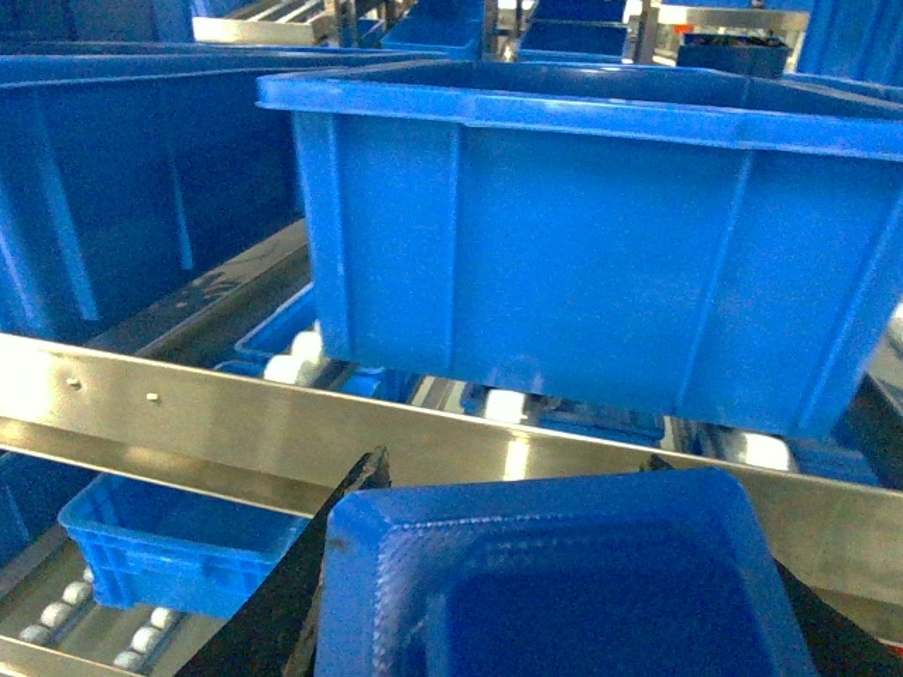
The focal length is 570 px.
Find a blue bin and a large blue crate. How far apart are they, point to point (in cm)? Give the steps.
Blue bin: at (597, 275), depth ≈ 29.7 cm
Large blue crate: at (628, 574), depth ≈ 6.1 cm
Offset across the image ≈ 8.3 cm
Depth offset = 29.7 - 6.1 = 23.6 cm
Distance = √(offset across the image² + depth offset²) = √(8.3² + 23.6²) = 25.0 cm
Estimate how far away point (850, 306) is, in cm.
27.9
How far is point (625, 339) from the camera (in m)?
0.310
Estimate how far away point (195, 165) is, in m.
0.451
